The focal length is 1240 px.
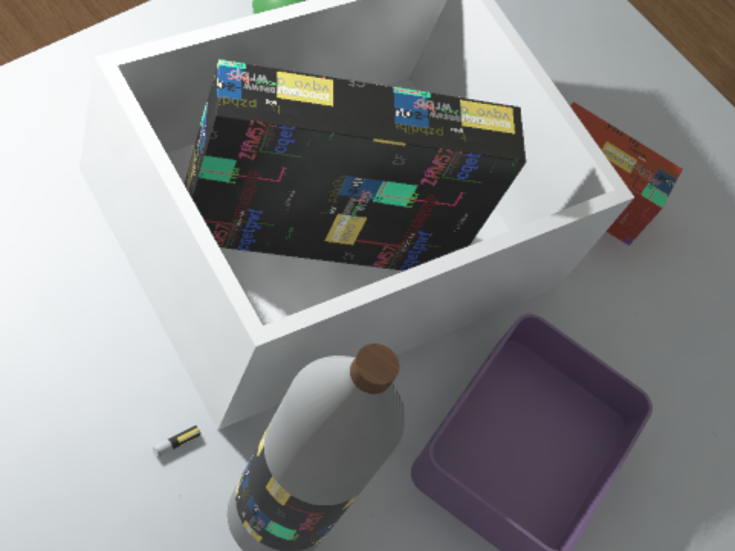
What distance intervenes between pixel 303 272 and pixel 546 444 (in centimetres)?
28.6

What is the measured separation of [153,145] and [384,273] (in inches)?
11.89

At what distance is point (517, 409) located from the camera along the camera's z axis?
3.930 feet

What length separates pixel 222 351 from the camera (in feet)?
3.373

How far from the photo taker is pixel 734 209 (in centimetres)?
141.1

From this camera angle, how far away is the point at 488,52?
4.062 feet

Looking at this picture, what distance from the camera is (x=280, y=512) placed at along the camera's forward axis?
3.138ft

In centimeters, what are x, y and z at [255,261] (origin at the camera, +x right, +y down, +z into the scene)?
(-10.8, -1.3, 119.8)

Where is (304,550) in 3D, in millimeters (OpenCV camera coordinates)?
(-52, 230, 1031)

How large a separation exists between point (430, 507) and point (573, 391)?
0.202 m

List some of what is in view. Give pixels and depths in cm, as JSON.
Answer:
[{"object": "battery", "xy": [176, 441], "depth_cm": 107.5}, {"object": "box", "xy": [347, 167], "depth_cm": 108.4}, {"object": "bottle", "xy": [317, 454], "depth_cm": 86.0}, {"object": "bin", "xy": [534, 443], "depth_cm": 118.5}]

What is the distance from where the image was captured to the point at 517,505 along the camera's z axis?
1146 millimetres

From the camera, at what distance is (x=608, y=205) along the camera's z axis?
1135 mm

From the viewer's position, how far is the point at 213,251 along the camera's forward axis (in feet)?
3.262
